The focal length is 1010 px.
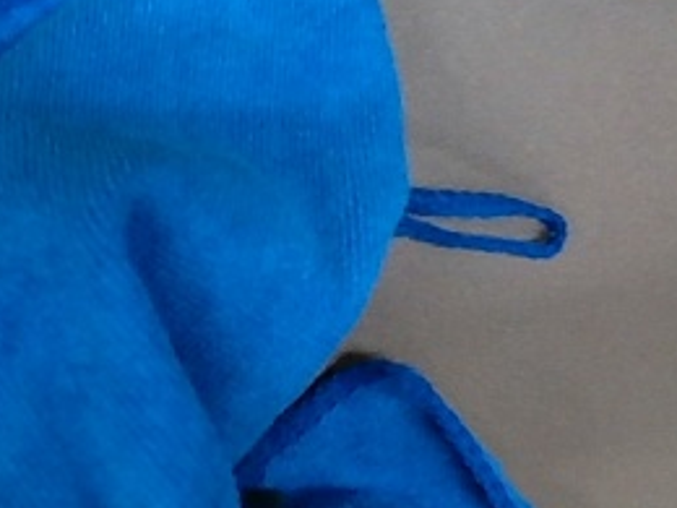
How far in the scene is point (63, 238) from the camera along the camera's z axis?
128 millimetres

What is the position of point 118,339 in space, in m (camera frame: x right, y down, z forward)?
(-0.028, 0.011, 0.127)

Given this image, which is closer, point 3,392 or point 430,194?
point 3,392

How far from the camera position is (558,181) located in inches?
7.68

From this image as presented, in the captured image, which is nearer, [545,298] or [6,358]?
[6,358]

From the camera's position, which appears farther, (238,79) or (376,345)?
(376,345)

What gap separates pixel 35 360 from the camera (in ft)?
0.413

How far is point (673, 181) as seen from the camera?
0.655 feet

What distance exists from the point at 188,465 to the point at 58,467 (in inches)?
0.64

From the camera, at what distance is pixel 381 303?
19.6 cm

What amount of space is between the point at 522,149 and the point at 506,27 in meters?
0.023

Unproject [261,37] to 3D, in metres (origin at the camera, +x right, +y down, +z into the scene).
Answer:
(-0.012, -0.034, 0.158)

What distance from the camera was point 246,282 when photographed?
14.1 centimetres

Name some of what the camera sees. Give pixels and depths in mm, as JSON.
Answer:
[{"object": "cloth", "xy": [136, 306], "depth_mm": 130}]

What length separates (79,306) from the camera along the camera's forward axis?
0.127 meters

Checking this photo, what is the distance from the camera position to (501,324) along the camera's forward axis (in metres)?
0.201

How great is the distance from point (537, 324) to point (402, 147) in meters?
0.055
